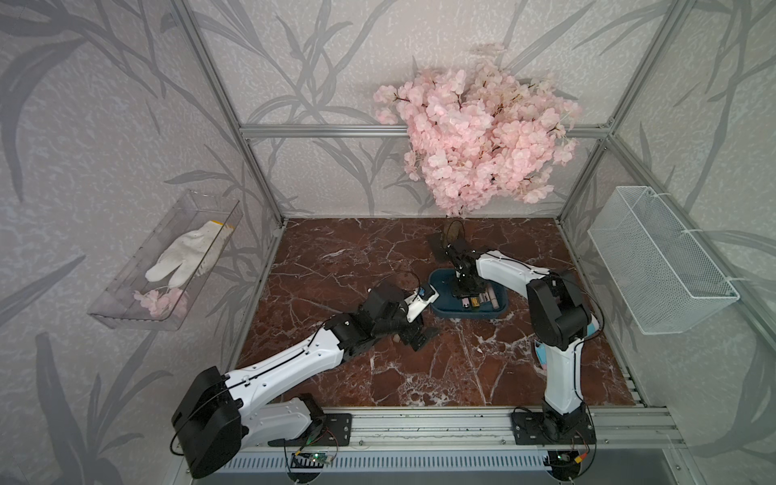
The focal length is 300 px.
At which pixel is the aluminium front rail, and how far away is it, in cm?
(631, 428), 76.8 cm
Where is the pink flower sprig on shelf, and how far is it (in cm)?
(175, 304), 56.9 cm
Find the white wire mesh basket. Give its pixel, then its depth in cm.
(673, 289), 61.6 cm
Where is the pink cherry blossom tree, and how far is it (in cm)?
(483, 133), 61.8 cm
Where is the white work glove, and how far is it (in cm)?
(189, 256), 68.3 cm
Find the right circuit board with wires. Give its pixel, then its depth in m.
(565, 465), 0.721 m
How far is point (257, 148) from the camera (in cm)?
102.1
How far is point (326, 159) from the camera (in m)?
1.069
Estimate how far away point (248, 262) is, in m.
1.067
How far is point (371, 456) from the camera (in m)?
0.717
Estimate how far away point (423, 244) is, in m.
1.147
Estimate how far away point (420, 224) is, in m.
1.214
